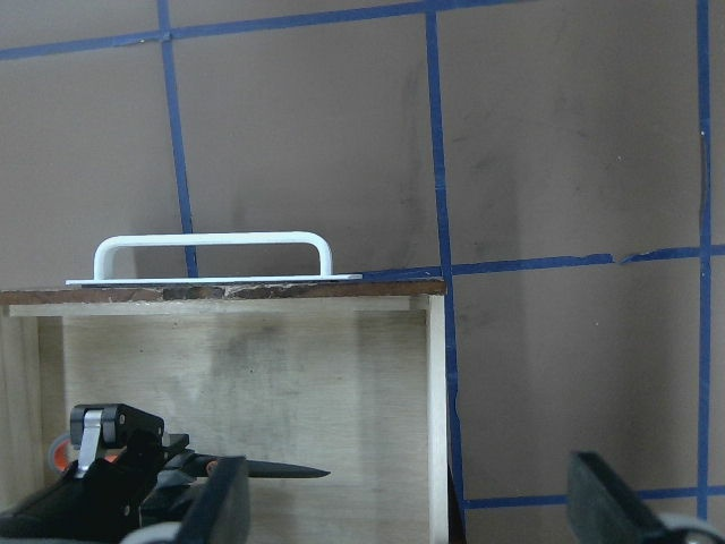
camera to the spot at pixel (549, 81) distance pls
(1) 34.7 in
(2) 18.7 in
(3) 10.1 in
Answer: 2
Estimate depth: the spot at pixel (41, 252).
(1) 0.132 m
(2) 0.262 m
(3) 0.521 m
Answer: 3
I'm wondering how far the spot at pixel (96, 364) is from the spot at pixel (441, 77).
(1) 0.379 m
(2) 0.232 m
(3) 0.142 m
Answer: 1
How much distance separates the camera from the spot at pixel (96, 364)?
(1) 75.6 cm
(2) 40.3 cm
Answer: 2
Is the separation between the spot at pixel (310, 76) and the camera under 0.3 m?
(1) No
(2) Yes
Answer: 1
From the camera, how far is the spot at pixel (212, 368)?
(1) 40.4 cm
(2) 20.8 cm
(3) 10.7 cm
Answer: 1
